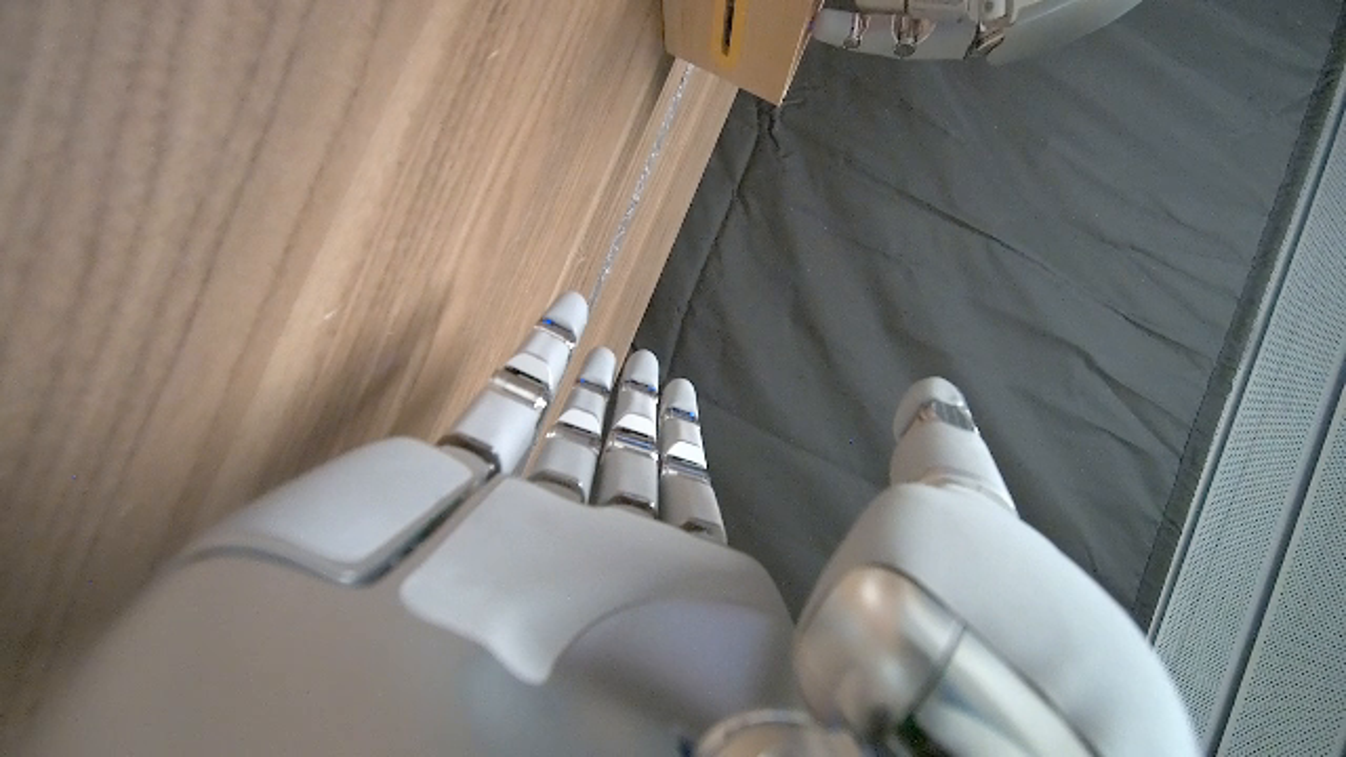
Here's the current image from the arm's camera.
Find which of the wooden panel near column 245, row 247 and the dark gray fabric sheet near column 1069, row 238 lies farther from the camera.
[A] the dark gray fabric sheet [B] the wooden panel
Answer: [A] the dark gray fabric sheet
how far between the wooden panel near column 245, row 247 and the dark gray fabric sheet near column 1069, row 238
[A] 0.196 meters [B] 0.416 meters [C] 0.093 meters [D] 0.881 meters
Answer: [D] 0.881 meters
